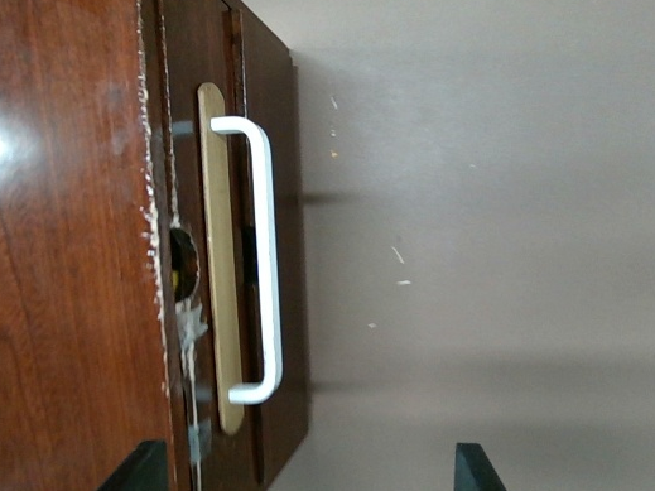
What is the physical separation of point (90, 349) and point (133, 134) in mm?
110

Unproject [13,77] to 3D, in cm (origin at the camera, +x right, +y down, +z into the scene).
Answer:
(-15.7, -8.4, 25.2)

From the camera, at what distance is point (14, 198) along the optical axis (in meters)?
0.26

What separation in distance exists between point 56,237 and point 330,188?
231 mm

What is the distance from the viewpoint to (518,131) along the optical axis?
1.270 feet

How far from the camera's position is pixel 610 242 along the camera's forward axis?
373 mm

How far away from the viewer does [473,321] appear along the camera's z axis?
40.3 cm

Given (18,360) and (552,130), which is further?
(552,130)

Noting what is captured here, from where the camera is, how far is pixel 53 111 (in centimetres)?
24.7

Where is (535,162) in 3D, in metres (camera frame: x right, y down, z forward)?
(0.165, -0.066, 0.385)

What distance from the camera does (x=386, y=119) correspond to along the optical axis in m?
0.41

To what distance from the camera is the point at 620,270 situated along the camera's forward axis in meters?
0.37

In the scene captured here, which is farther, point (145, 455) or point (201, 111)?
point (201, 111)

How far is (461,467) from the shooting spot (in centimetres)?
13.4

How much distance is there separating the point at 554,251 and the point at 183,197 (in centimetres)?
28.8

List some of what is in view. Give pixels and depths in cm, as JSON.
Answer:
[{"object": "handle", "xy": [266, 265], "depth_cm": 27.6}]

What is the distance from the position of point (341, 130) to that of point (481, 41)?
0.433 feet

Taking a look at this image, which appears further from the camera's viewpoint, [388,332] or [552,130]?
[388,332]
